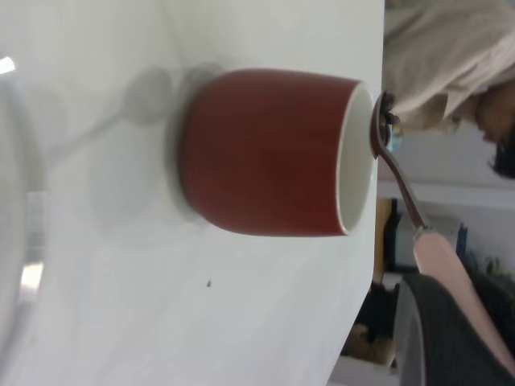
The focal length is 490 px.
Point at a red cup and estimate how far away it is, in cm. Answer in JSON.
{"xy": [276, 156], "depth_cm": 22.9}
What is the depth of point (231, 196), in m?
0.244
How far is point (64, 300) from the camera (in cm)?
20.2
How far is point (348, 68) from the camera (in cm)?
54.8
